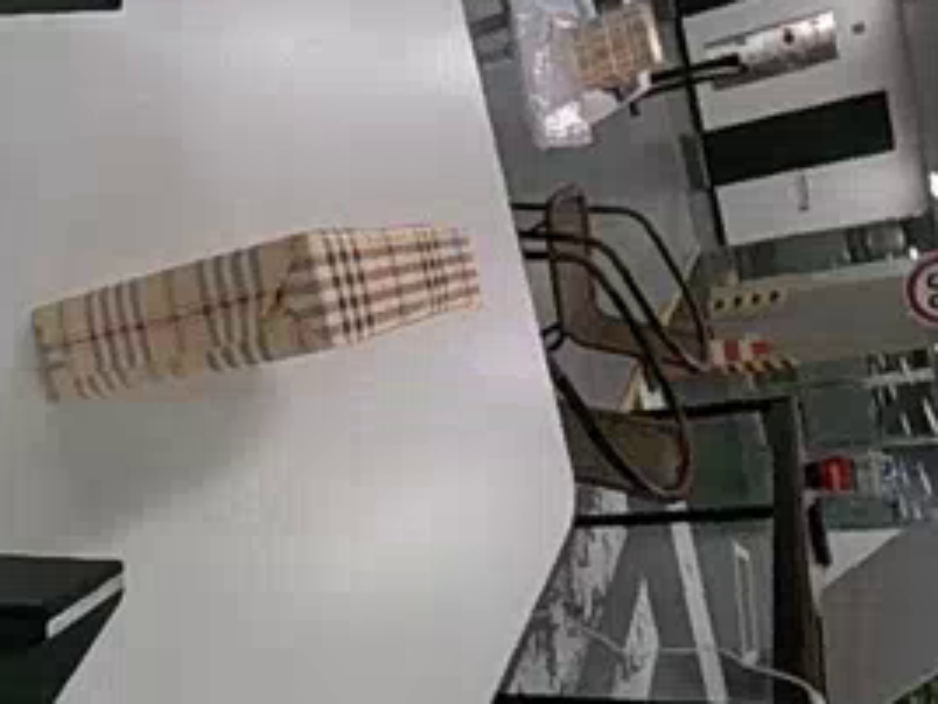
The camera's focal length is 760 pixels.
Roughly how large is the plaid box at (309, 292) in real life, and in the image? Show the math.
Physical size ≈ 13.6 cm
Edges: (41, 349), (469, 259)
Apparent size = √((469 − 41)² + (349 − 259)²) = 437 px
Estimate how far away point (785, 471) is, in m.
1.586
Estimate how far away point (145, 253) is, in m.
0.275
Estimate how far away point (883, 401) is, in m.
8.882
